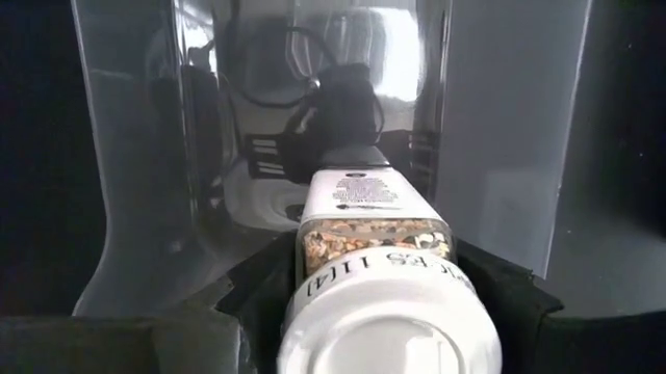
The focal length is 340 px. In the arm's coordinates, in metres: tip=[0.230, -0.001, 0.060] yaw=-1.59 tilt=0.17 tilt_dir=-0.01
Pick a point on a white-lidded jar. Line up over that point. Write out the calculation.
White-lidded jar: pixel (377, 281)
Spot straight below the gripper: (369, 244)
Error right in the image ≈ -0.003 m
Error up in the image ≈ 0.010 m (measured parallel to the ground, though from here the point appears below the landing spot)
Image right, in the arm's axes = (cos(yaw), sin(yaw)) = (cos(-1.59), sin(-1.59)) = (-0.019, -1.000)
Image up, in the arm's axes = (-sin(yaw), cos(yaw)) = (1.000, -0.019)
Move = error right × image right + error up × image up = -0.003 × (-0.019, -1.000) + 0.010 × (1.000, -0.019) = (0.010, 0.003) m
Goal = tip + move = (0.230, -0.001) + (0.010, 0.003) = (0.240, 0.002) m
Distance to move = √(0.010² + 0.003²) = 0.010 m
Already lined up (within 0.02 m)? 0.010 < 0.02, so yes
